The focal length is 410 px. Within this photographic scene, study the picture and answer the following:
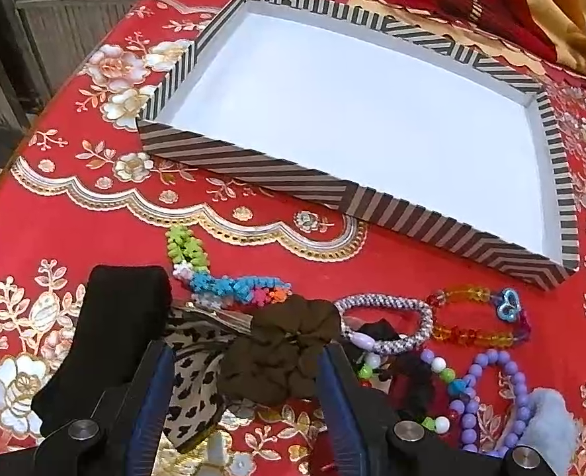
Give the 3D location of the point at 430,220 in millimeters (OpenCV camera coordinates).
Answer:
(87, -12, 247)

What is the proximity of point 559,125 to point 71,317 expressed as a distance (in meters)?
0.51

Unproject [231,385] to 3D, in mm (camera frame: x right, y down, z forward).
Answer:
(-27, 68, 177)

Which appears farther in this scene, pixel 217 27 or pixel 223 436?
pixel 217 27

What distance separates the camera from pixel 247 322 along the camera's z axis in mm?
209

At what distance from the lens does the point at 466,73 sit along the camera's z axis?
37.4 centimetres

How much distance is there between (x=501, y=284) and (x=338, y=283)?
0.12m

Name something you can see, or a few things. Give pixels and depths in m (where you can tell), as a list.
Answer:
- amber crystal bracelet (479, 318)
- pale blue fluffy scrunchie (545, 420): 0.186 m
- lilac bead bracelet (493, 401)
- brown scrunchie (280, 348): 0.184 m
- striped tray (313, 185): 0.255 m
- leopard-print bow (196, 387): 0.204 m

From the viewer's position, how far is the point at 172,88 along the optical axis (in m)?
0.29

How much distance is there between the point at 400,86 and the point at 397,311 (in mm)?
216

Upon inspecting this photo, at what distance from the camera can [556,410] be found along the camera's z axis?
0.19 meters

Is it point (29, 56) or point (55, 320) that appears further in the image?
point (29, 56)

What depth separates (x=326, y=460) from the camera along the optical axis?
0.621 ft

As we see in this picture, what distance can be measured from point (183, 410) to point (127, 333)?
0.05m

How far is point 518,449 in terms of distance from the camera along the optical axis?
7.0 centimetres

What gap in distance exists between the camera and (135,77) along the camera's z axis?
320 mm

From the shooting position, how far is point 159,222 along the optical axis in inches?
10.03
